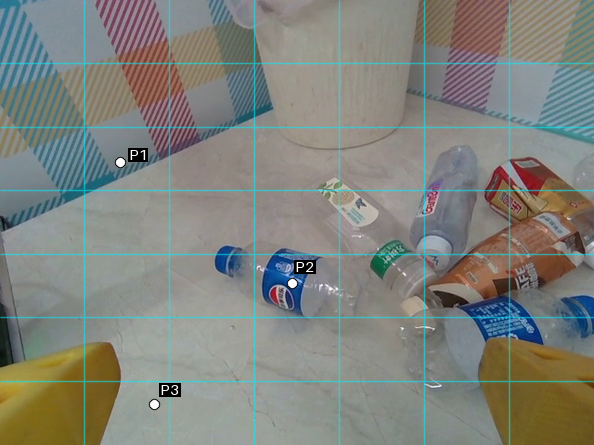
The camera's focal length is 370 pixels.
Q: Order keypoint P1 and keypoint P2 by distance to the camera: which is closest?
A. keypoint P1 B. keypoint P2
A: B
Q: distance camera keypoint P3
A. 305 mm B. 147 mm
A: A
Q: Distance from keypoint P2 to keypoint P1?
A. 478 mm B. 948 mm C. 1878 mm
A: A
